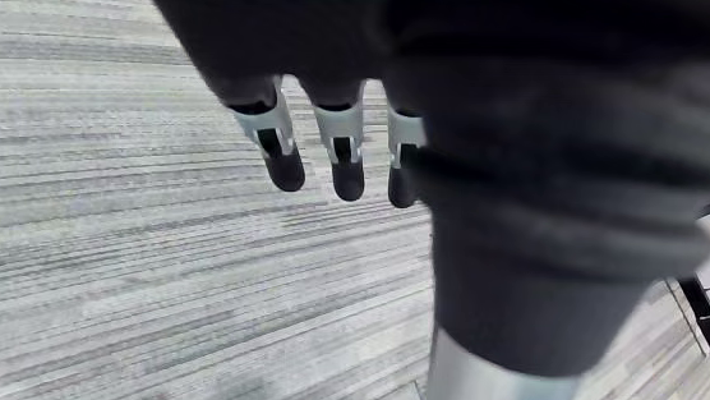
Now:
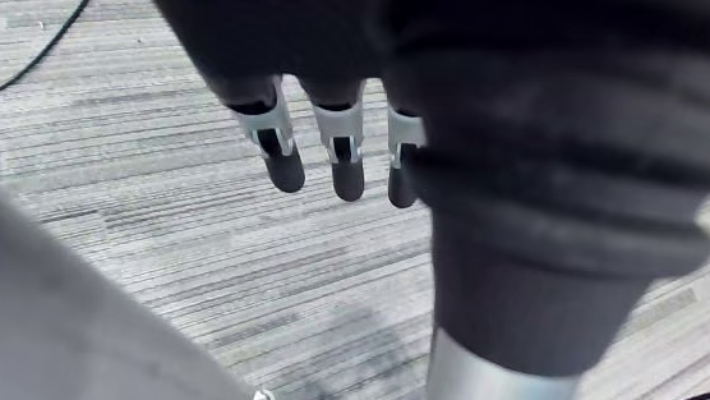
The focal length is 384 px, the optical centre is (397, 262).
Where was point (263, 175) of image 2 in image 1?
[133, 231]
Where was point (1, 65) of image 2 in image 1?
out of view
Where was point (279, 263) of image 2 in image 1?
[145, 333]
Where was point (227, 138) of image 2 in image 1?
[89, 190]
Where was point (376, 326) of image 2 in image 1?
[267, 399]
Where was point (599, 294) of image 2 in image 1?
on the gripper
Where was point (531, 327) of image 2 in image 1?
on the gripper
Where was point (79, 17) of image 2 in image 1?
out of view
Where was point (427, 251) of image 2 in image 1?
[327, 310]
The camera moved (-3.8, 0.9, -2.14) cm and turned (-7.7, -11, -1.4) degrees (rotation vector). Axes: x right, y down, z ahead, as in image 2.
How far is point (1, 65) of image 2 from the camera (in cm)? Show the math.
In image 1: out of view, so can't triangulate
Depth ≈ 45.4 cm
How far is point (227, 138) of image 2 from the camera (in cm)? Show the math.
In image 1: (89, 190)
Lens distortion: small
Without the rotation = (89, 190) rotated by (7.7, 11, 1.4) degrees = (190, 141)
Parallax in x = 190 − 227 = -37 px
Pixels from centre = 190 − 397 = -207 px
Depth = (focal length × move right − pixels from centre × move ahead) ÷ parallax = (384 × (-3.8) − (-207) × (-2.14)) ÷ (-37) = (-1459.2 − 442.98) ÷ (-37) = -1902.18 ÷ (-37) = 51.4 cm
